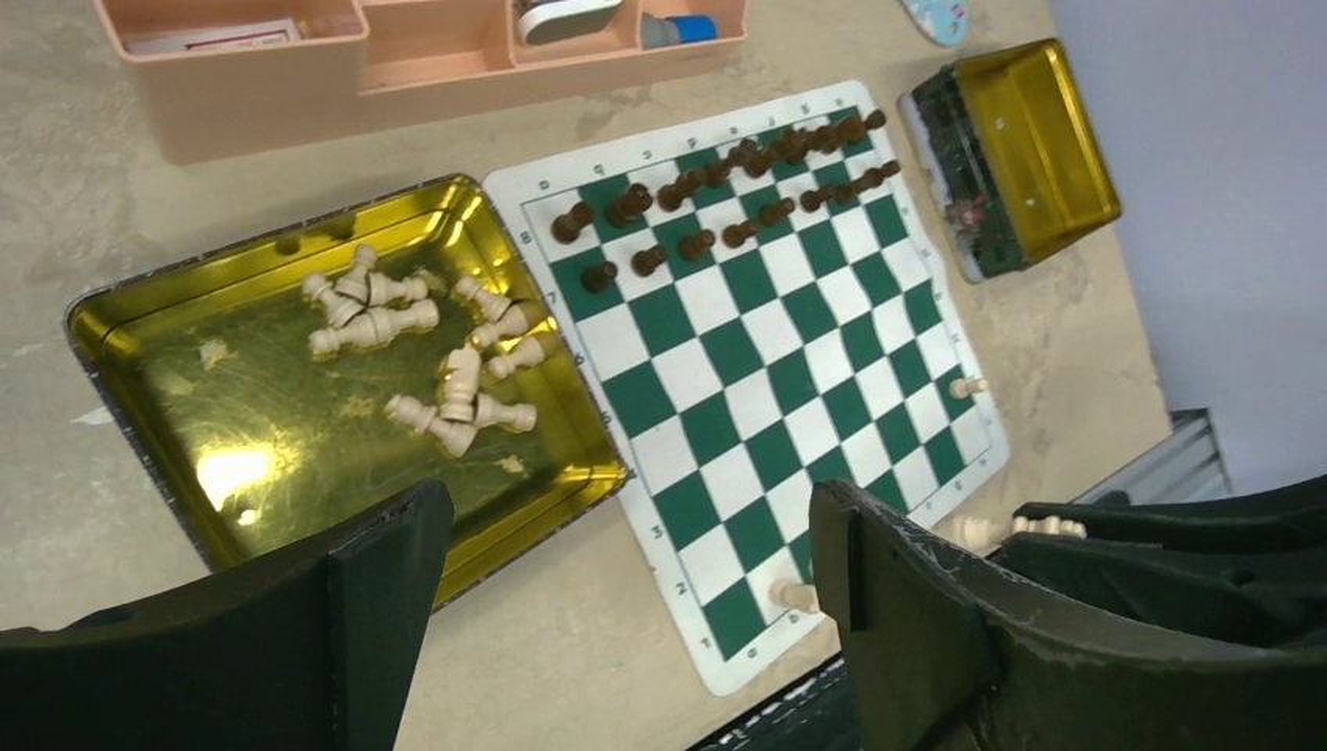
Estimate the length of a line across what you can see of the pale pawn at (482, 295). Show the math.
Physical size ≈ 2.9 cm
Edge pixels: (461, 277), (503, 314)
Apparent size = sqrt((503 - 461)^2 + (314 - 277)^2) = 56 px
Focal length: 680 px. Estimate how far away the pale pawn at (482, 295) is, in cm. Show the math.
Distance = focal length * physical size / apparent size = 680 * 2.9 / 56 = 35.2 cm
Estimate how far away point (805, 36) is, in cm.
50.8
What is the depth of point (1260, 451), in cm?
68.6
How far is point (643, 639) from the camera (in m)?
0.382
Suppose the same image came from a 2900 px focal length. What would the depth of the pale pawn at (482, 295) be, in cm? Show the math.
Distance = focal length * physical size / apparent size = 2900 * 2.9 / 56 = 150.2 cm
